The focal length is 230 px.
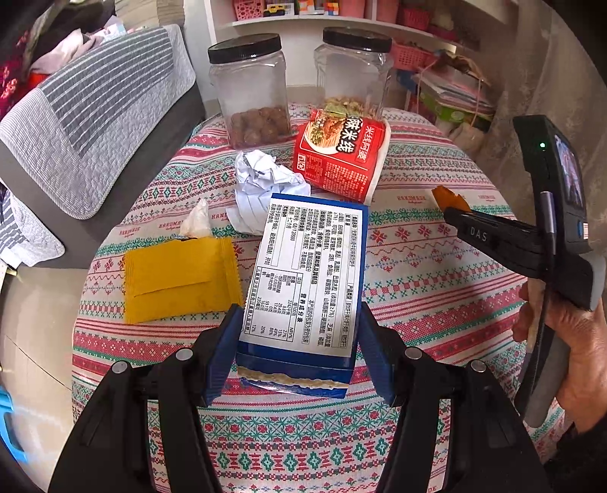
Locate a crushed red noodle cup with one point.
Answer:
(342, 156)

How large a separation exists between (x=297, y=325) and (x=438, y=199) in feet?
0.718

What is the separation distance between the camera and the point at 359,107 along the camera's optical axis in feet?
0.921

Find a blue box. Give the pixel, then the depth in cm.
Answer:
(307,266), 11.6 cm

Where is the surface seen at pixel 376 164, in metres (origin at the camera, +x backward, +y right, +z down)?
(-0.195, 0.071, -0.079)

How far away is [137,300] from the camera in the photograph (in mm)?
180

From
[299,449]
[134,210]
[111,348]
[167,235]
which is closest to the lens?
[299,449]

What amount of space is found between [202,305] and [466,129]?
2.919 feet

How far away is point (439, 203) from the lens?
226 millimetres

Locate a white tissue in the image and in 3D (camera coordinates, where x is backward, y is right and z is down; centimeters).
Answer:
[195,220], at (-21.1, -10.0, -3.0)

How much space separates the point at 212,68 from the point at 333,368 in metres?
0.318

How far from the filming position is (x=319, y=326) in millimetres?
104

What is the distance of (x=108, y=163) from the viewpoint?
35.7 centimetres

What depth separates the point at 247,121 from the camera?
273mm

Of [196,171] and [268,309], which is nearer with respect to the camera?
[268,309]

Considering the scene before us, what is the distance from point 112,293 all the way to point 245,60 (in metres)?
0.301

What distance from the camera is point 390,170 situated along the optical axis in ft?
0.907

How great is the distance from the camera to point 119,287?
20.0 cm

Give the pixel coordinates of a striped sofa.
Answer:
[95,114]

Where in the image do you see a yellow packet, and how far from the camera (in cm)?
(178, 277), 17.4 cm

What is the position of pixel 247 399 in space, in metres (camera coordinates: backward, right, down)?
(-0.152, -0.040, 0.115)

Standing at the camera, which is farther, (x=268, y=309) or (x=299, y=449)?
(x=299, y=449)
